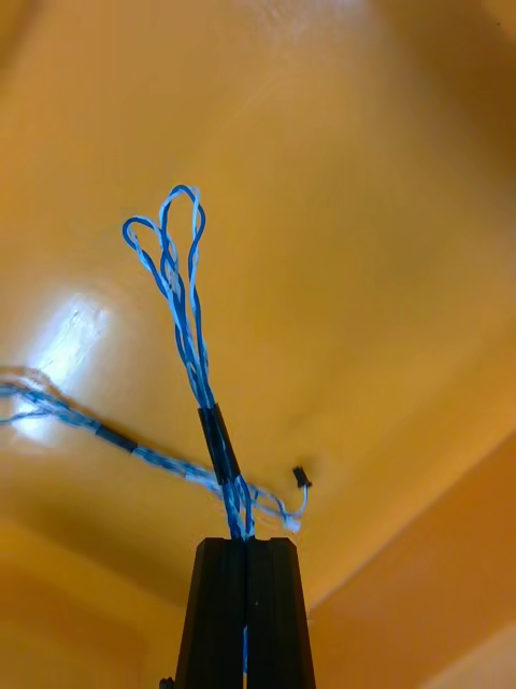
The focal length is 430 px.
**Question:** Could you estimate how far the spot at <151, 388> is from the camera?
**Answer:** 7.6 inches

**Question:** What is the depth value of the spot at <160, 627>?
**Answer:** 9.0 inches

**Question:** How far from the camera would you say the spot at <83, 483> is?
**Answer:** 8.3 inches

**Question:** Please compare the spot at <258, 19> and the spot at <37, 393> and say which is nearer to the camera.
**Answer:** the spot at <258, 19>

